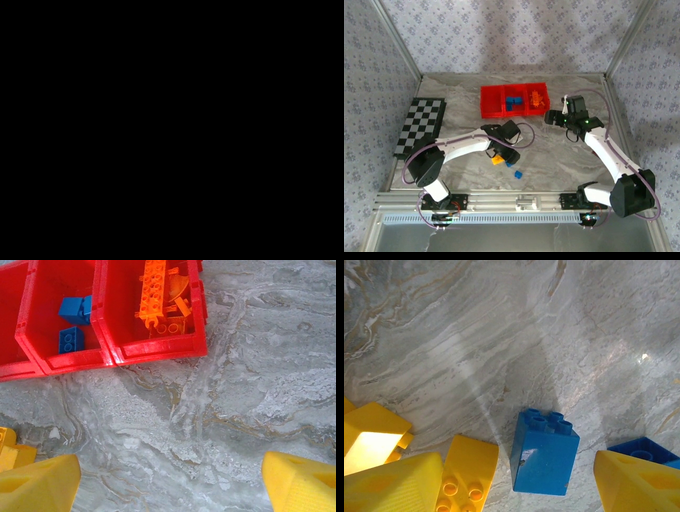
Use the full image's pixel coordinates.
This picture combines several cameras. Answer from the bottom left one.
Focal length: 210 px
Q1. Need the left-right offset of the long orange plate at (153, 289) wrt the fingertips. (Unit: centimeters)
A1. 1.9 cm to the left.

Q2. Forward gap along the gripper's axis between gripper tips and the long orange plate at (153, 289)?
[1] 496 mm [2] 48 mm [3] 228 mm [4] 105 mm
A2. 3

